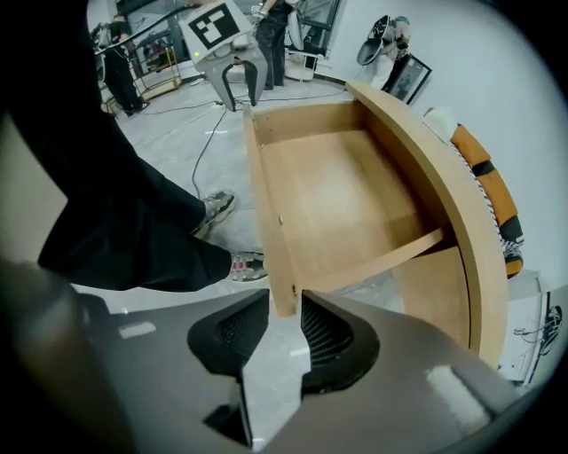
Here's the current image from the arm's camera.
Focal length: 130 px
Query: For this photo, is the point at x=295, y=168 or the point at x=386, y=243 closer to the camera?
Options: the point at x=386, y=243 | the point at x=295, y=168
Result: the point at x=386, y=243
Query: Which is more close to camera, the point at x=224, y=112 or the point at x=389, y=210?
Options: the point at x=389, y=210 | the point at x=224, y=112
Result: the point at x=389, y=210
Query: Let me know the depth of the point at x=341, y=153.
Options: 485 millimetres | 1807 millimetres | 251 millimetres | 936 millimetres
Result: 251 millimetres
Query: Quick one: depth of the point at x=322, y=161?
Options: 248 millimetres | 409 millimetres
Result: 248 millimetres
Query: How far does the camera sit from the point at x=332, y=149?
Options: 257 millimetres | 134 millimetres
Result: 257 millimetres
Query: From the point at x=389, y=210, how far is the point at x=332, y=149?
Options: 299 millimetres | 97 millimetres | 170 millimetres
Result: 170 millimetres
